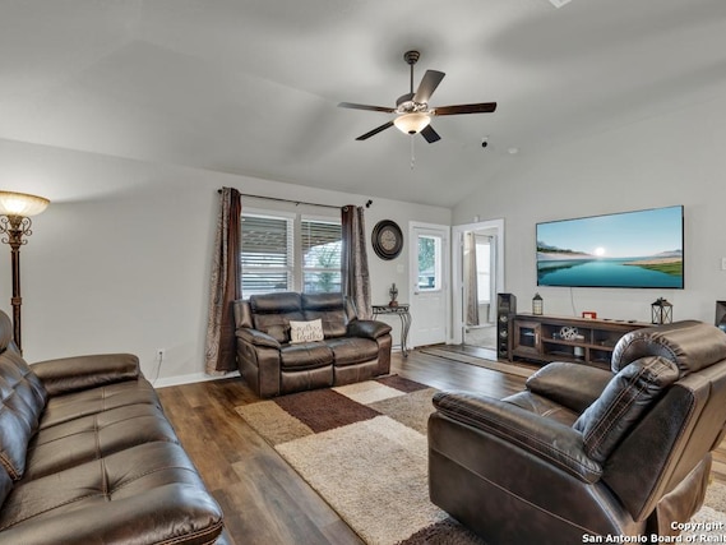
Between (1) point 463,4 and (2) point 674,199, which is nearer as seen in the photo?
(1) point 463,4

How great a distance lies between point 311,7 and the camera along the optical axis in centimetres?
237

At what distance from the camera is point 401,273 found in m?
5.92

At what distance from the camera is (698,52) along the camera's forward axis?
3.28 m

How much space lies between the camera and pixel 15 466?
127cm

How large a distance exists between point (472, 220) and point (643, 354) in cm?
511

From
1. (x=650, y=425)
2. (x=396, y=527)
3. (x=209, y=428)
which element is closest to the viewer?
(x=650, y=425)

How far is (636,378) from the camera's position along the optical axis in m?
1.20

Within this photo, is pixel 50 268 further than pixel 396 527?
Yes

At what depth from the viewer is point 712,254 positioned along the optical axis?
3952 millimetres

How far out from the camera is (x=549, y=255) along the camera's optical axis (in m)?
5.10

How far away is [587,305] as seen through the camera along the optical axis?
4.81 m

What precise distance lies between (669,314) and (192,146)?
5492 mm

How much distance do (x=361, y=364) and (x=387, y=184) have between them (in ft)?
8.81

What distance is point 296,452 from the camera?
2435mm

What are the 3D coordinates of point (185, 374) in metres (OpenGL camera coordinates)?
(-2.02, -1.16, -4.03)

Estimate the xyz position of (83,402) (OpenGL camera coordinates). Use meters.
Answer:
(-1.57, -0.73, -1.97)

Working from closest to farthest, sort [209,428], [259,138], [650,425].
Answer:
[650,425] → [209,428] → [259,138]

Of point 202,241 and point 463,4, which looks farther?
point 202,241

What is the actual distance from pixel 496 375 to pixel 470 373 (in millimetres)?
305

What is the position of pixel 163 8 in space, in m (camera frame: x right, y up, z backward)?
(-1.29, 1.71, -2.30)

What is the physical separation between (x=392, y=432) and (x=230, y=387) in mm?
2012

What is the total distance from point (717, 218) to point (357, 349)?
3.97m
